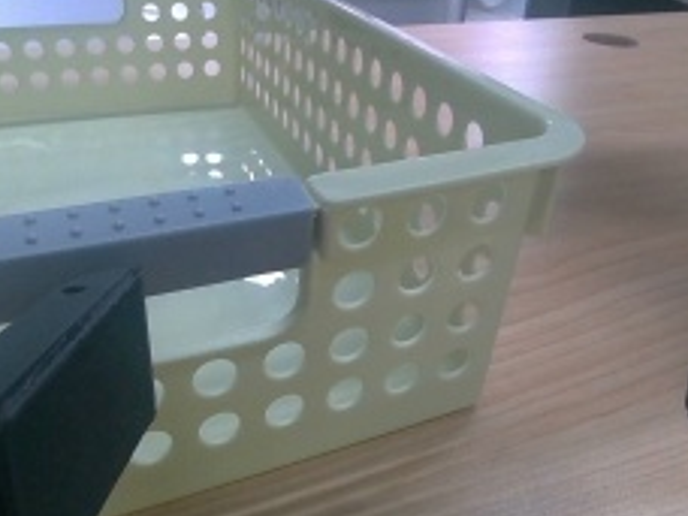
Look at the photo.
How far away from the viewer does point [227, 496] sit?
In this image, the depth of point [227, 496] is roughly 15.7 centimetres.
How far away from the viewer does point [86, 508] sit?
In this image, the depth of point [86, 508] is roughly 7.3 centimetres.
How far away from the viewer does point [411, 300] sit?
In this image, the depth of point [411, 300] is roughly 14.7 centimetres.
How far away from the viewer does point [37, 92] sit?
In this image, the depth of point [37, 92] is roughly 34.4 centimetres.
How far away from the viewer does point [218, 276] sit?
In this image, the depth of point [218, 276] is roughly 11.3 centimetres.
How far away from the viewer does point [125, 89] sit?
In this image, the depth of point [125, 89] is roughly 36.0 centimetres.
